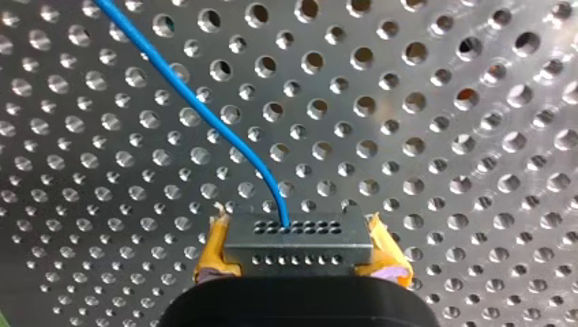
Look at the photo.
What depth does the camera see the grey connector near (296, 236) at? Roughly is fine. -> 12 centimeters
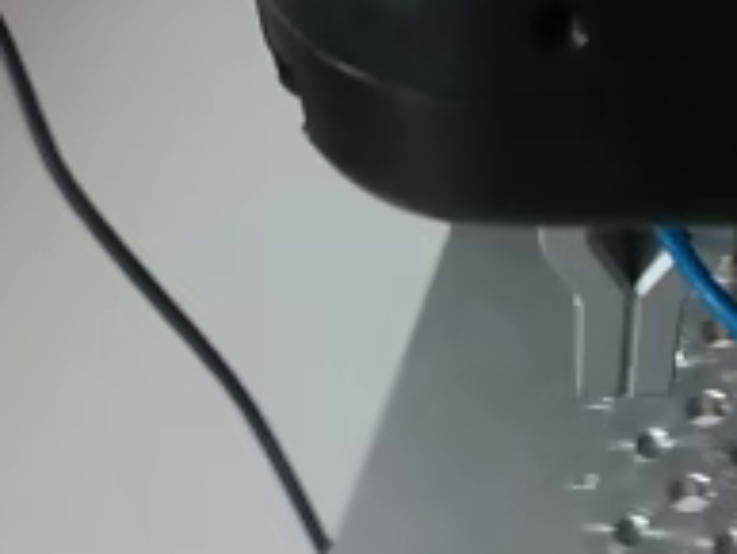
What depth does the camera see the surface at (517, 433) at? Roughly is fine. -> 25 centimeters
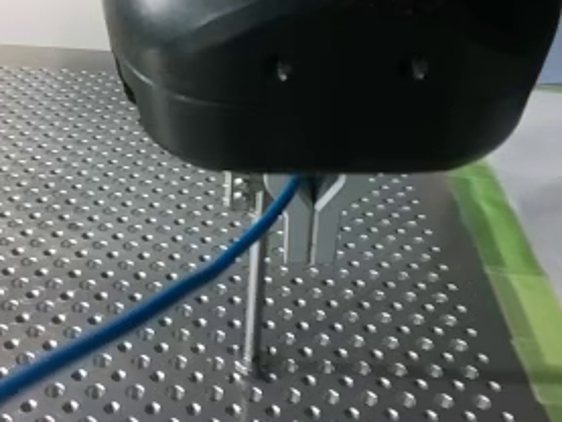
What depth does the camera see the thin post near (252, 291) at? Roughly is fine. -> 30 centimeters
